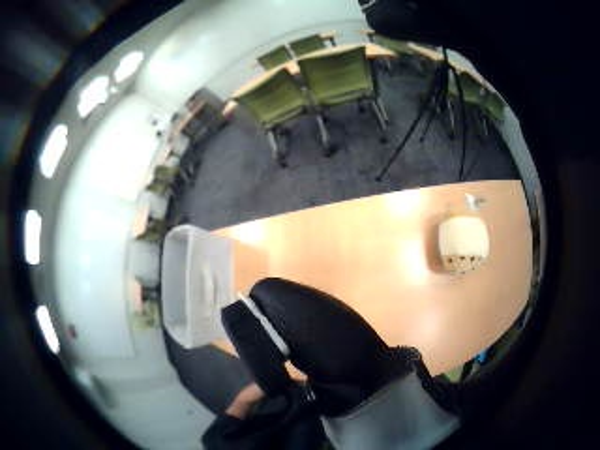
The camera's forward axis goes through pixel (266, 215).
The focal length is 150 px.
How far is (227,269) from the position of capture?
1.311 ft

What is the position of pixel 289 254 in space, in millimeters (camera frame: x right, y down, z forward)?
(55, 93, 339)

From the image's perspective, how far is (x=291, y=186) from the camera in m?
1.13

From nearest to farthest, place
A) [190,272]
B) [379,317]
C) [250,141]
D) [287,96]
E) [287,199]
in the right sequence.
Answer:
[379,317]
[190,272]
[287,96]
[287,199]
[250,141]

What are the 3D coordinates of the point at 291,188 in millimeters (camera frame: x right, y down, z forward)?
(195, -212, 1123)

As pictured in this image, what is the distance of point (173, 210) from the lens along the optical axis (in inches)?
81.26

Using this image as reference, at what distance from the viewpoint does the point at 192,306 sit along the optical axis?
0.933 ft

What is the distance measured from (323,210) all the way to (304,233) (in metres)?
0.07

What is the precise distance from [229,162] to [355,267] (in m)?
1.69

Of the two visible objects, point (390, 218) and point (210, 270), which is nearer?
point (390, 218)

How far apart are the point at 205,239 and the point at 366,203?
393mm

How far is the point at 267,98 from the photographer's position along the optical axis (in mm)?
784

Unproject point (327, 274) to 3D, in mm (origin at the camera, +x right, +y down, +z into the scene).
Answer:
(129, 128, 285)

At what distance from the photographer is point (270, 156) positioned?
1.33 m

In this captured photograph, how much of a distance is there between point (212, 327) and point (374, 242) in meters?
0.44

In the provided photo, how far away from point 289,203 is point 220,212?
2.476 ft

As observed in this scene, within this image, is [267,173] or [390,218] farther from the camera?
[267,173]

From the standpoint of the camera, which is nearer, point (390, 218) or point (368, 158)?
point (390, 218)

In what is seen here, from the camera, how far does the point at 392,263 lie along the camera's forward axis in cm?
22.4

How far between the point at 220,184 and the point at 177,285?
1.34m

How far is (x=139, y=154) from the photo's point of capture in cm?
173.9

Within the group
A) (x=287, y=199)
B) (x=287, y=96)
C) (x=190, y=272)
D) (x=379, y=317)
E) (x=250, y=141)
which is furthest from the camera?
(x=250, y=141)

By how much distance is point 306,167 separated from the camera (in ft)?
3.61
